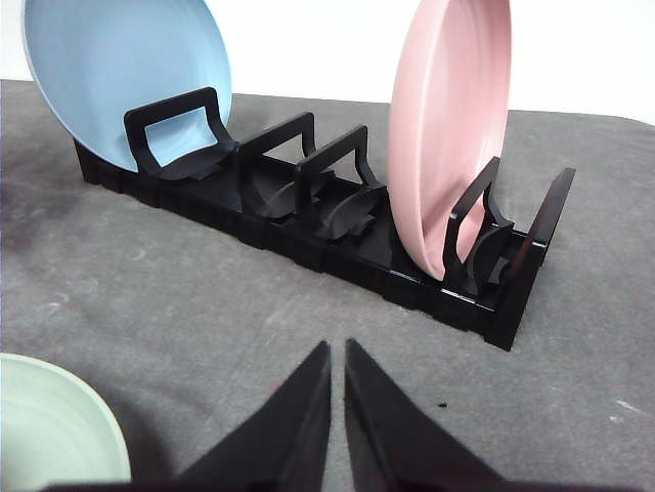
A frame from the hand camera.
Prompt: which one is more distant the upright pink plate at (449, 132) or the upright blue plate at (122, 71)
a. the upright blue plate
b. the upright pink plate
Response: a. the upright blue plate

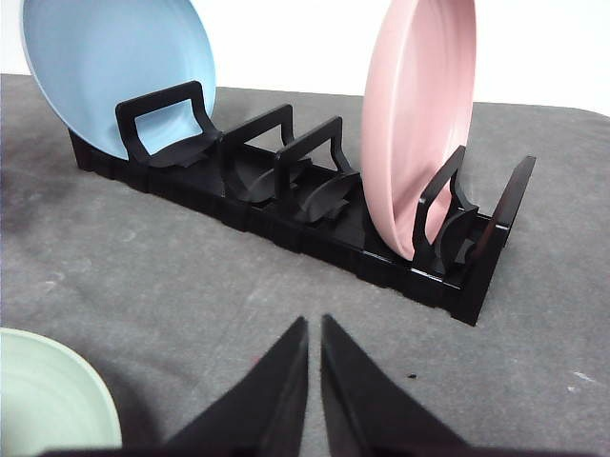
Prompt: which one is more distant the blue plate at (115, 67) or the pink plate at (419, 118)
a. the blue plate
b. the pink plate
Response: a. the blue plate

